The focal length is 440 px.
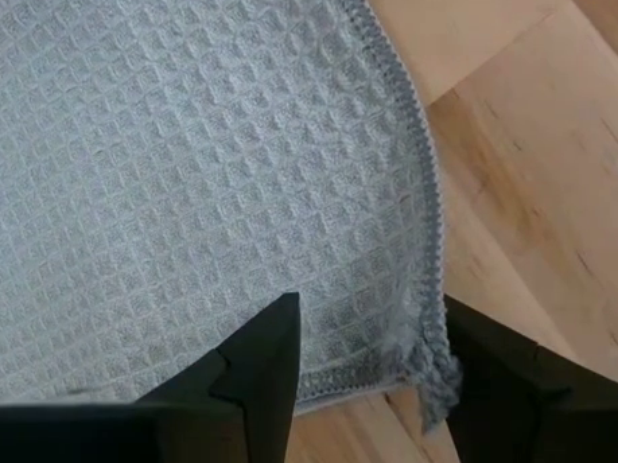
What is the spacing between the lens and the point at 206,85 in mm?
121

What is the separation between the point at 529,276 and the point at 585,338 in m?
0.018

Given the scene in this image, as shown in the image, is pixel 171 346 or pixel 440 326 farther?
pixel 171 346

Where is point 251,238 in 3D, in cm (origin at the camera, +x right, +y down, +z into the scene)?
(-1.5, 0.2, 11.8)

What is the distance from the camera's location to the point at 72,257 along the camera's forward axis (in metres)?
0.139

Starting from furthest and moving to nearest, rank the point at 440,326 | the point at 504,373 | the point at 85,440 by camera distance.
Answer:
the point at 440,326 > the point at 504,373 > the point at 85,440

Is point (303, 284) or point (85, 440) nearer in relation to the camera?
point (85, 440)

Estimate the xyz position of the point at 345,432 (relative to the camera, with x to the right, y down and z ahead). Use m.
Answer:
(0.010, 0.053, 0.115)

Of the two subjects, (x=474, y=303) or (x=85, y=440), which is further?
(x=474, y=303)

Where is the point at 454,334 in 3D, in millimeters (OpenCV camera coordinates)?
(28, 20, 84)

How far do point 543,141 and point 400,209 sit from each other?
0.115 ft

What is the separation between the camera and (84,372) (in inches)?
5.38

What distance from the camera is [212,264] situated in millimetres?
122

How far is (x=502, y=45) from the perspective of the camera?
0.327 feet

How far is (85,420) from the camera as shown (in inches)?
1.40

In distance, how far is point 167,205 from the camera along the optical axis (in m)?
0.127

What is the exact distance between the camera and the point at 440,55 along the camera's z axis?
0.104 meters

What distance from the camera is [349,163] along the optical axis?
0.109 metres

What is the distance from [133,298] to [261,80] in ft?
0.237

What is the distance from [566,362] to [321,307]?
0.059 meters

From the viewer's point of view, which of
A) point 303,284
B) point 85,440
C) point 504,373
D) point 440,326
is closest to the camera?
point 85,440

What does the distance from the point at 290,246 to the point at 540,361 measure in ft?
0.215

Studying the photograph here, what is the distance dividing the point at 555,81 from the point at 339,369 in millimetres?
85
